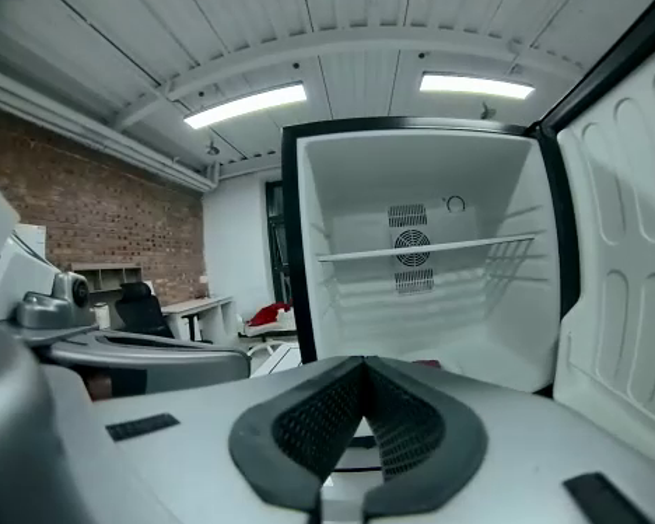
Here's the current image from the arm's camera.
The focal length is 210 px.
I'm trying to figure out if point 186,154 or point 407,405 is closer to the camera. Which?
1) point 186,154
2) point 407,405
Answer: 2)
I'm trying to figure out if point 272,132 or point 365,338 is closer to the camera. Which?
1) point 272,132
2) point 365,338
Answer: 2)
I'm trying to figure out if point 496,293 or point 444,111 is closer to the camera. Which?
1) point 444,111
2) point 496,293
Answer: 2)
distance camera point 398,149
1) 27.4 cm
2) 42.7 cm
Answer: 1)
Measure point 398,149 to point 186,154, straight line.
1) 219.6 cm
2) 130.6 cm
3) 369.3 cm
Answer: 3)
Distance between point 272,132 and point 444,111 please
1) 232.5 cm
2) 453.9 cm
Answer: 1)
